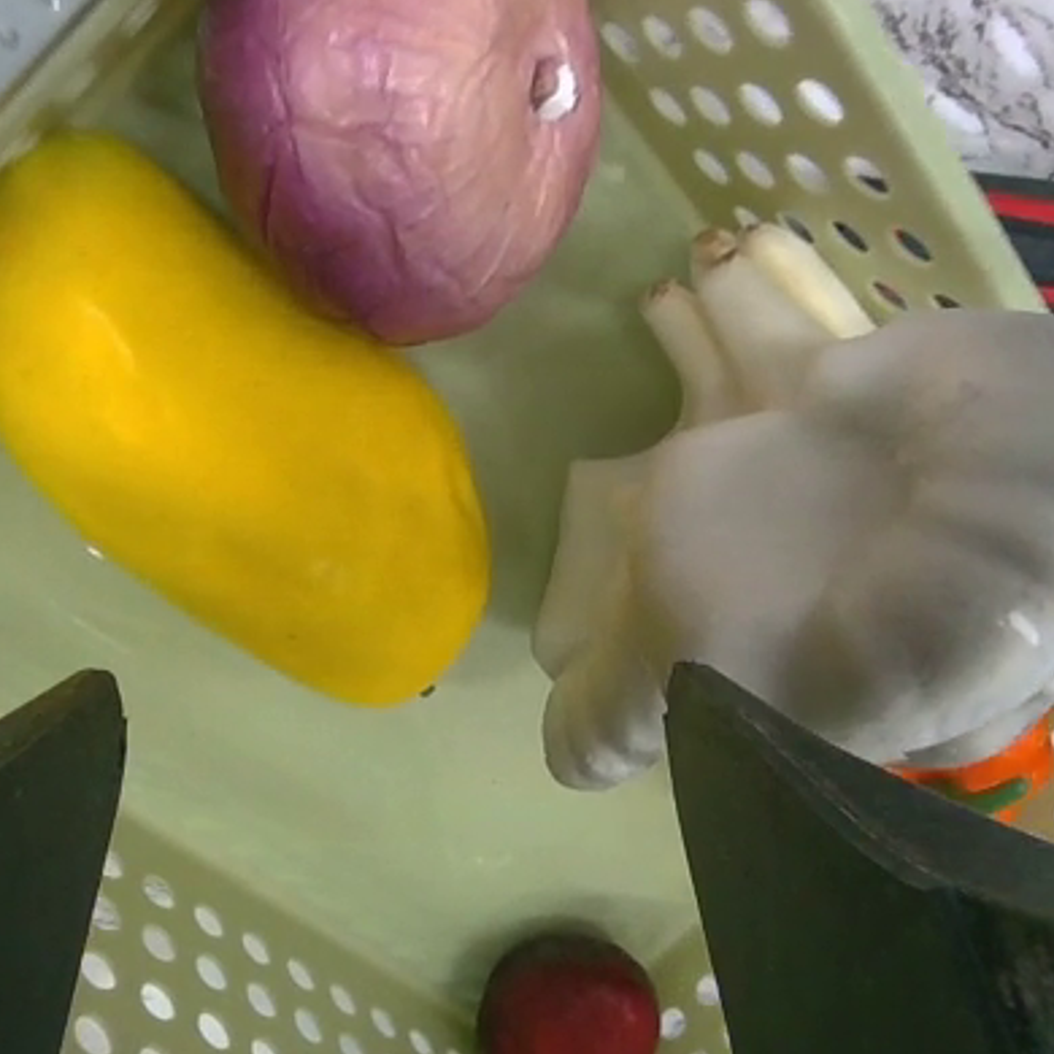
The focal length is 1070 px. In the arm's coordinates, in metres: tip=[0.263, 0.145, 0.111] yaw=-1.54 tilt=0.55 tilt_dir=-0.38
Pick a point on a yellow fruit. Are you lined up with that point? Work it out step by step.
Yellow fruit: pixel (249, 452)
Going straight down, the gripper lands at: (344, 580)
Error right in the picture ≈ -0.014 m
Error up in the picture ≈ 0.024 m
Picture right, in the arm's axes = (cos(yaw), sin(yaw)) = (cos(-1.54), sin(-1.54)) = (0.031, -1.000)
Picture up, in the arm's axes = (-sin(yaw), cos(yaw)) = (1.000, 0.031)
Move = error right * picture right + error up * picture up = -0.014 * (0.031, -1.000) + 0.024 * (1.000, 0.031) = (0.024, 0.015) m
Goal = tip + move = (0.263, 0.145) + (0.024, 0.015) = (0.287, 0.160) m
Distance to move = sqrt(0.024^2 + 0.015^2) = 0.028 m
Lined up (within 0.02 m)? 0.028 >= 0.02, so no
